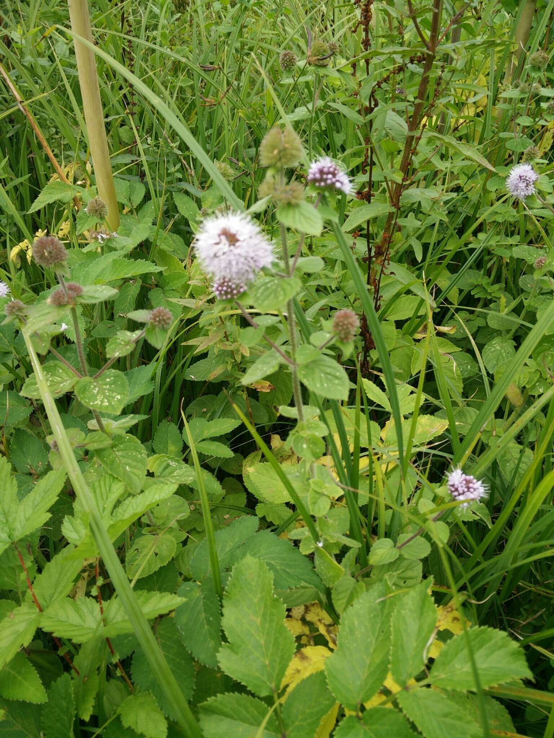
How far is the hairy plant stem at (293, 329) from where the picture was taken? Roughly is fine.

about 301mm

Depth check: is the point at (277, 152) in front of the leaf with white spots at (103, 392) from the camera's point of view?

yep

Which has the larger distance to the camera, the point at (162, 575) or the point at (282, 138)?

the point at (162, 575)

